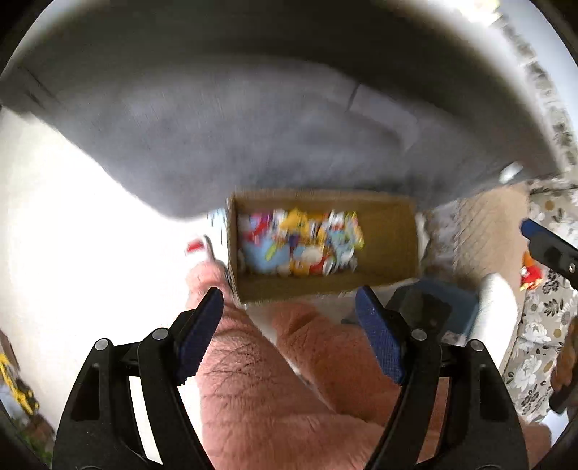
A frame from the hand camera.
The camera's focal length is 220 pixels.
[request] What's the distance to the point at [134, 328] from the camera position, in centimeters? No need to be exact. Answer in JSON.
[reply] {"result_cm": 64}
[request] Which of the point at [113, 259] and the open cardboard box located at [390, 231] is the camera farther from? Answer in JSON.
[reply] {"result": "point at [113, 259]"}
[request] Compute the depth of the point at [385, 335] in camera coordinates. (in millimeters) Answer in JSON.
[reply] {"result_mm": 79}
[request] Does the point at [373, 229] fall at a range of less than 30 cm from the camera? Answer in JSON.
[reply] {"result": false}
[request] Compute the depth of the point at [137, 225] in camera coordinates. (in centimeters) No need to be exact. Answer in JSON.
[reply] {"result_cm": 66}
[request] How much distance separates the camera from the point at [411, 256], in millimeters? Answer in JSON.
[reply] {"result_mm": 457}
